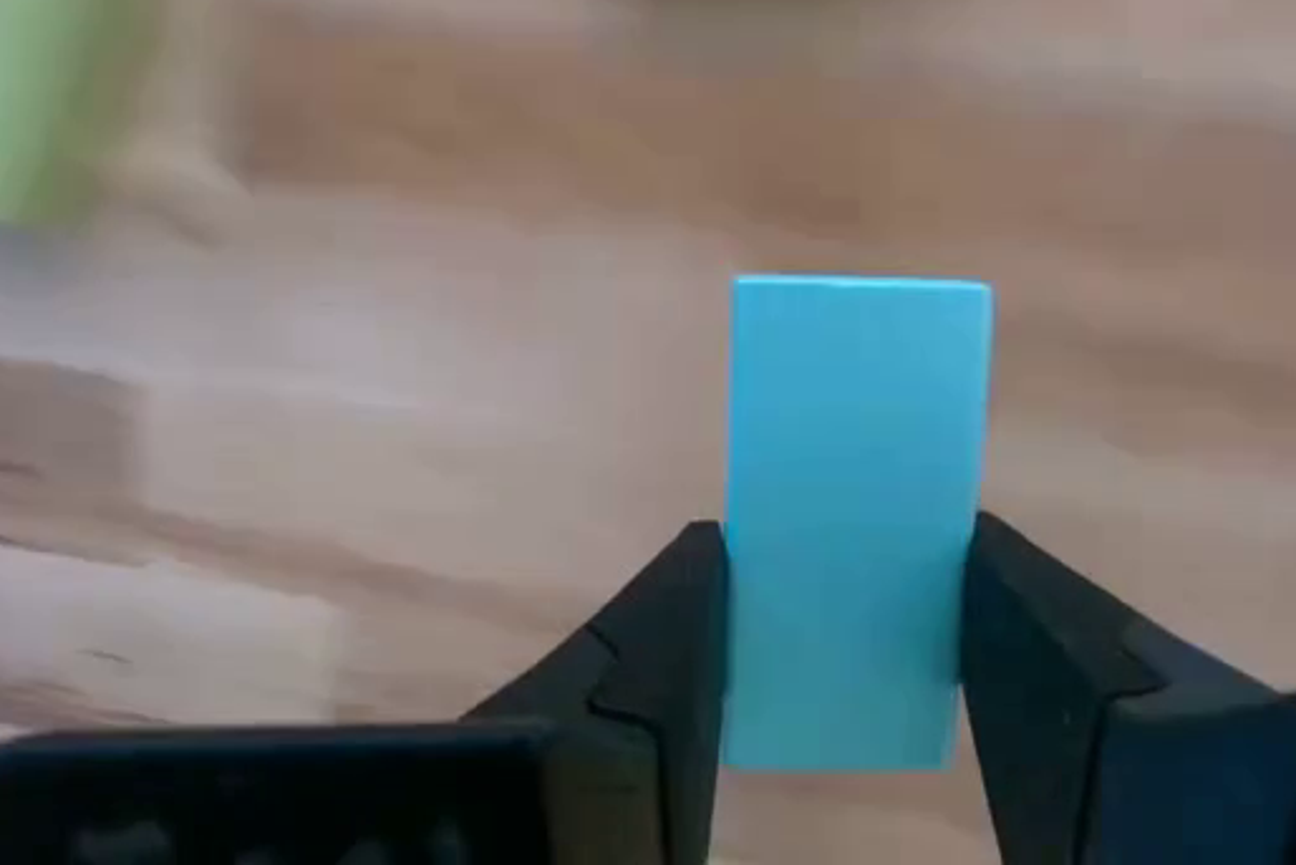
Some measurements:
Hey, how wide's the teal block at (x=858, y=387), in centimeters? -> 2.7 cm
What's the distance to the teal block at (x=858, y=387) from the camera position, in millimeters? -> 91 mm
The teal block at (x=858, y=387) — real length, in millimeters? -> 56 mm
